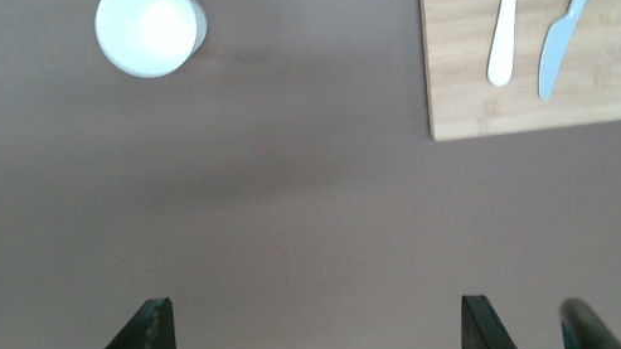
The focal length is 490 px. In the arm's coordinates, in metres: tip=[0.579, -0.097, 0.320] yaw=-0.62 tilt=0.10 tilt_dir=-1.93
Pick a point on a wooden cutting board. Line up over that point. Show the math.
Wooden cutting board: at (610, 93)
Going straight down, the gripper lands at: (326, 119)
Error right in the picture ≈ 0.278 m
Error up in the picture ≈ 0.022 m
Picture right, in the arm's axes = (cos(yaw), sin(yaw)) = (cos(-0.62), sin(-0.62)) = (0.814, -0.581)
Picture up, in the arm's axes = (-sin(yaw), cos(yaw)) = (0.581, 0.814)
Move = error right × picture right + error up × picture up = 0.278 × (0.814, -0.581) + 0.022 × (0.581, 0.814) = (0.239, -0.144) m
Target = tip + move = (0.579, -0.097) + (0.239, -0.144) = (0.818, -0.241) m
Distance to move = √(0.239² + (-0.144)²) = 0.279 m
Lined up to begin with (within 0.02 m)? 0.279 ≥ 0.02, so no
